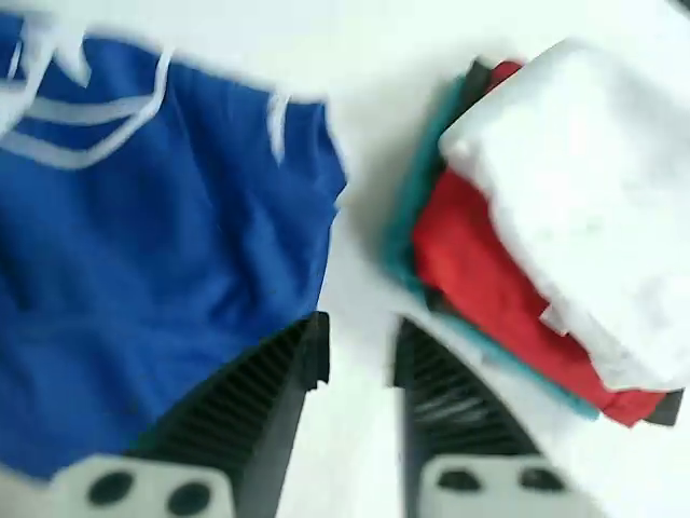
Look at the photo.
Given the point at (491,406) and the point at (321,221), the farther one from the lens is the point at (321,221).
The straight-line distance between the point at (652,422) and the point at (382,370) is 13.8 centimetres.
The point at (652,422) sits 24.6 centimetres from the camera.
